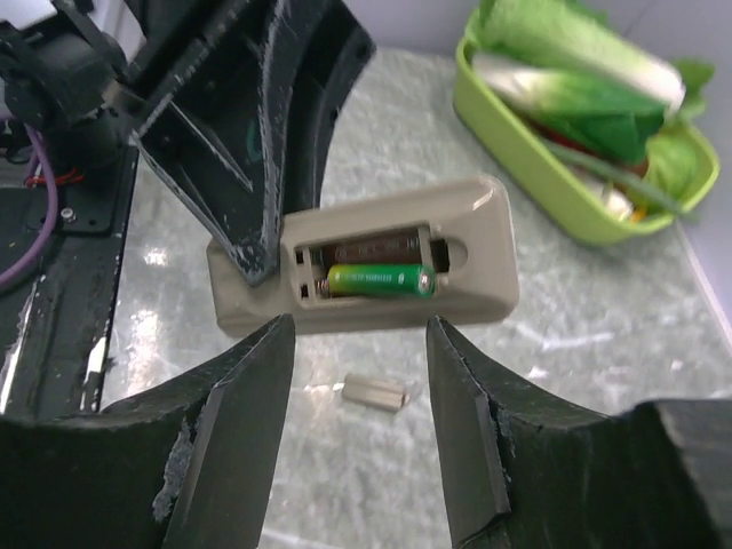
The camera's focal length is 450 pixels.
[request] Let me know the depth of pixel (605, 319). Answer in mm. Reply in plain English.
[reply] Pixel (605, 319) appears at a camera distance of 541 millimetres.
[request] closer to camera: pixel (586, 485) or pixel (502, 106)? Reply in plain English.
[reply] In the depth comparison of pixel (586, 485) and pixel (502, 106), the closer one is pixel (586, 485).
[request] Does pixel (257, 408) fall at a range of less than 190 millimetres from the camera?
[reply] Yes
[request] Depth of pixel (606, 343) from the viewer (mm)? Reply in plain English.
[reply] The z-distance from the camera to pixel (606, 343) is 525 millimetres.
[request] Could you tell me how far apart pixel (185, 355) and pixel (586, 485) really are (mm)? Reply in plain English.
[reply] From pixel (185, 355) to pixel (586, 485) it is 412 millimetres.
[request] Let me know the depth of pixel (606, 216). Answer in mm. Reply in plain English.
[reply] Pixel (606, 216) has a depth from the camera of 511 millimetres.
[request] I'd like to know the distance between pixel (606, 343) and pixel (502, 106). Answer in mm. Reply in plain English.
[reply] From pixel (606, 343) to pixel (502, 106) it is 311 millimetres.
